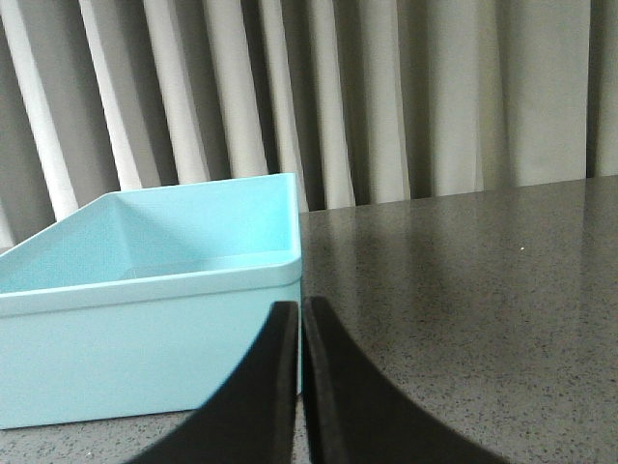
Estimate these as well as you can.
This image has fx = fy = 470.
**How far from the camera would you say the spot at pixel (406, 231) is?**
It's roughly 0.640 metres from the lens.

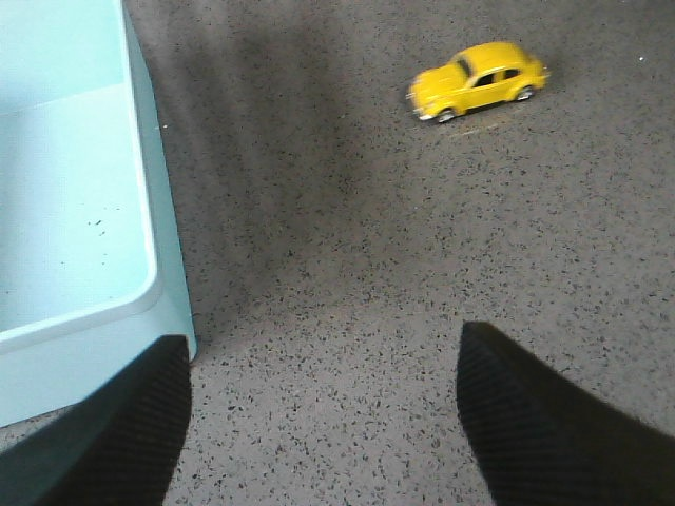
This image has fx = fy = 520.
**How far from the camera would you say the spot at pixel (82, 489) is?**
It's roughly 0.069 metres from the lens.

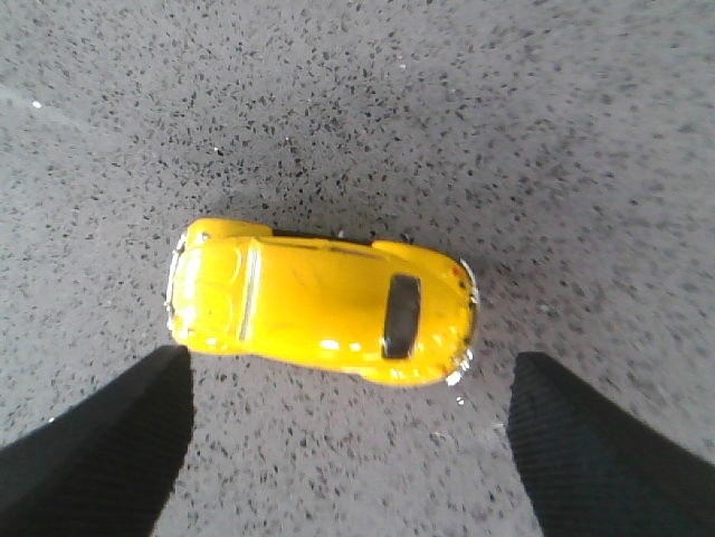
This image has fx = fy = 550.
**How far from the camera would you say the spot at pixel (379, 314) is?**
It's roughly 0.170 metres from the lens.

